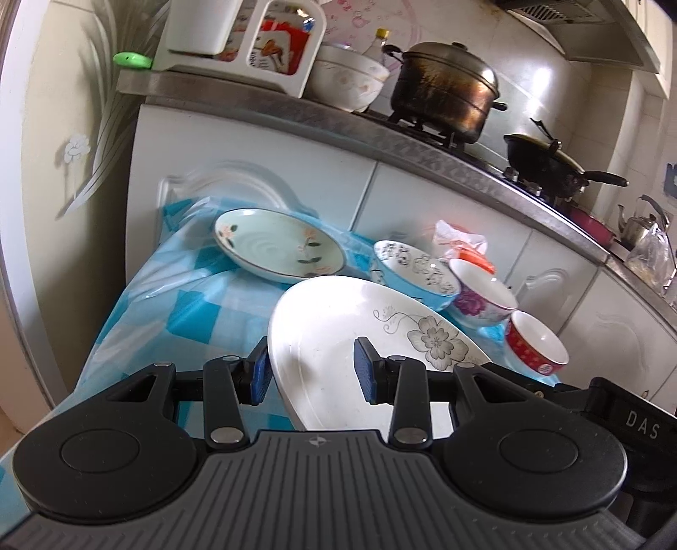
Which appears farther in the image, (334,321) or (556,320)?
(556,320)

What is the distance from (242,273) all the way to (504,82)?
1042mm

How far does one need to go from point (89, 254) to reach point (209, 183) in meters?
0.269

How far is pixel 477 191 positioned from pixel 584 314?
1.888ft

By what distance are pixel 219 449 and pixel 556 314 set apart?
3.276ft

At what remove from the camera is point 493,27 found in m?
0.702

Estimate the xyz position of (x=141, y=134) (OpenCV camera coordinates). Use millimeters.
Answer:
(-290, -209, 384)

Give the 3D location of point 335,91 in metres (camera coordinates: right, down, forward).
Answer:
(0.008, -0.284, 0.439)

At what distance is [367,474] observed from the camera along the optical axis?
4.9cm

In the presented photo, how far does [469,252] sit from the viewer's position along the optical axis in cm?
50.3

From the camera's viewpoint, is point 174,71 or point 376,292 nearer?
point 376,292

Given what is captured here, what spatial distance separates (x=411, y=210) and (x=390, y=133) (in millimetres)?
144

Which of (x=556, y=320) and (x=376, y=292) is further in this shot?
(x=556, y=320)

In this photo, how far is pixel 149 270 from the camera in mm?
264

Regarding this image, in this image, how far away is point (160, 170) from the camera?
1.415ft

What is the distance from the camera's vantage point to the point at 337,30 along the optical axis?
75.6cm

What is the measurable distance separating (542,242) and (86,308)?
1.007 metres

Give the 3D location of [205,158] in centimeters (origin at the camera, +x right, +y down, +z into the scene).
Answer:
(-19.7, -17.7, 44.4)

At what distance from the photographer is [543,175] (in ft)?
2.287

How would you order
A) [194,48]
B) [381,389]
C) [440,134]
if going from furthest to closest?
[440,134], [194,48], [381,389]

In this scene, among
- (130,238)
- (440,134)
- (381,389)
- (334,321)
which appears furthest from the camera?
(440,134)

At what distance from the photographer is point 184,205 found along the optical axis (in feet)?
1.496

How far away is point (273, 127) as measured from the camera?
44.9 cm
